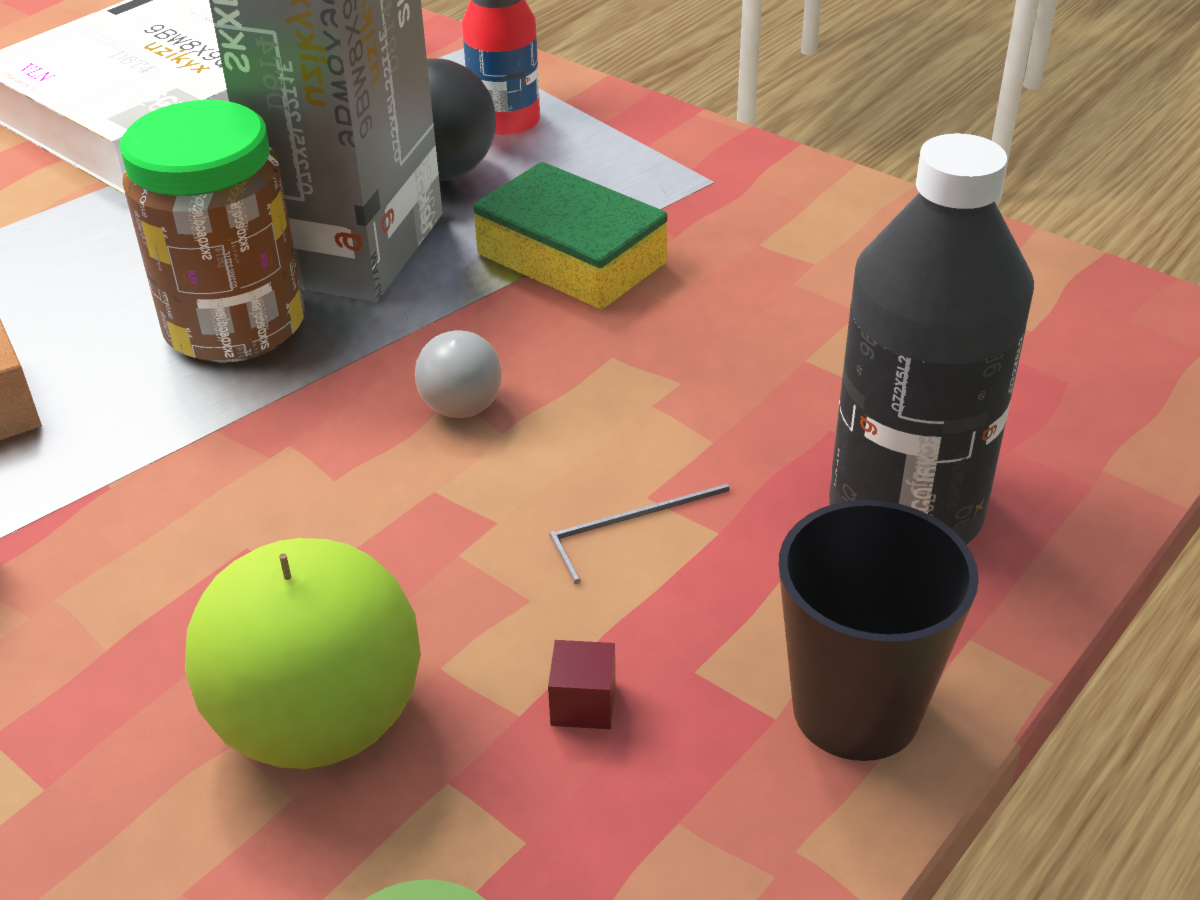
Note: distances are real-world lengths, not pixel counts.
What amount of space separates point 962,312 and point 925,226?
0.034 m

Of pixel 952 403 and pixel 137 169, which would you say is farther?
pixel 137 169

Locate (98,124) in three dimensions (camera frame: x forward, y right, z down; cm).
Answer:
(82.4, -28.1, -18.2)

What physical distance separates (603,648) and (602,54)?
2.149m

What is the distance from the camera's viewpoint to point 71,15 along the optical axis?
39.99 inches

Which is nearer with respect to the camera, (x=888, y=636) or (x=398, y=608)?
(x=888, y=636)

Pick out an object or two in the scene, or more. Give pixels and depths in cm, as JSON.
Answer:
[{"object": "jar", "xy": [212, 229], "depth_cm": 65.8}, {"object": "bottle", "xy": [934, 343], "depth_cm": 53.5}]

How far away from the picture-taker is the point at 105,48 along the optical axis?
89.7 centimetres

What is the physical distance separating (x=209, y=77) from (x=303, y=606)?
0.481 meters

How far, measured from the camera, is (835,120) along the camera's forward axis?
2.361 meters

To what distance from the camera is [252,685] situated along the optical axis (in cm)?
48.3

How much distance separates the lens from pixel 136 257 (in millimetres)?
784

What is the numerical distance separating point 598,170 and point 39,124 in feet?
1.085

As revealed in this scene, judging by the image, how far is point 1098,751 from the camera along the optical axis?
1.413 m

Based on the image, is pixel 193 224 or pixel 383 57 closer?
pixel 193 224

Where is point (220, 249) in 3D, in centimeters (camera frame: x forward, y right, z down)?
(66.6, -17.2, -9.1)

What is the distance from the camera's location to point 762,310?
73.9 centimetres

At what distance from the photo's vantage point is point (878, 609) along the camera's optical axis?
1.783 feet
